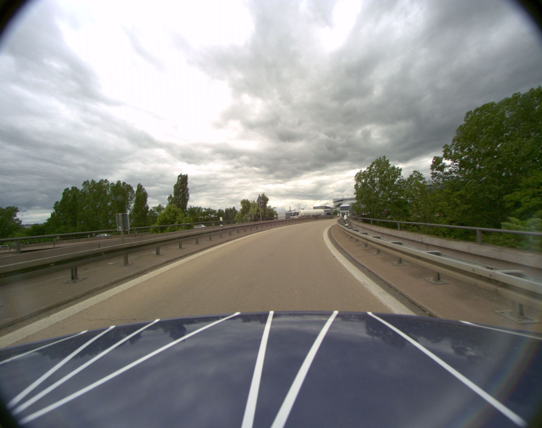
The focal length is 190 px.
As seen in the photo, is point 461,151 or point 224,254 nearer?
point 224,254

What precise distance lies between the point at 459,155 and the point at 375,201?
1349 centimetres

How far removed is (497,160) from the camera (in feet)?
83.2

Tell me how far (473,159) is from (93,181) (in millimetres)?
104605

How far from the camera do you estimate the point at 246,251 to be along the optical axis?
28.0 feet

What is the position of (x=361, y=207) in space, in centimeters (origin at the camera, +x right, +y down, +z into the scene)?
(1808, -170, 3853)

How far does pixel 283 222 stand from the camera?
25937mm

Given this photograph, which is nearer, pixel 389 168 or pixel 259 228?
pixel 259 228

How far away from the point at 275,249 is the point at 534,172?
3368cm

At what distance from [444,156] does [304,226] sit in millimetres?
30997

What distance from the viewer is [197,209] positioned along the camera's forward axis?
177ft

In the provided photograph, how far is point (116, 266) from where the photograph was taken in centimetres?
597

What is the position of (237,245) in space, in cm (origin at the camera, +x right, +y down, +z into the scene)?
(-184, 157, 1022)

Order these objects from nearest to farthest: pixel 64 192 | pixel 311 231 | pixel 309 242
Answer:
pixel 309 242 < pixel 311 231 < pixel 64 192

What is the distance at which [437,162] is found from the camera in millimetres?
32473

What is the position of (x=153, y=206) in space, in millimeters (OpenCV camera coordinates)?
(-36631, -2912, 58916)

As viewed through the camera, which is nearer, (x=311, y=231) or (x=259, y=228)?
(x=311, y=231)

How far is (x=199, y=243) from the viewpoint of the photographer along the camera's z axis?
10.6 m

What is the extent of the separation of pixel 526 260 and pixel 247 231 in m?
24.4

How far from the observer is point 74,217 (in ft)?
213

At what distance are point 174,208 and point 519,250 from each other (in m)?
39.2

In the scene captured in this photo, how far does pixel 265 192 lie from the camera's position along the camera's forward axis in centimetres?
3106

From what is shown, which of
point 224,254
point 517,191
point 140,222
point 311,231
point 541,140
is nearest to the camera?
point 224,254
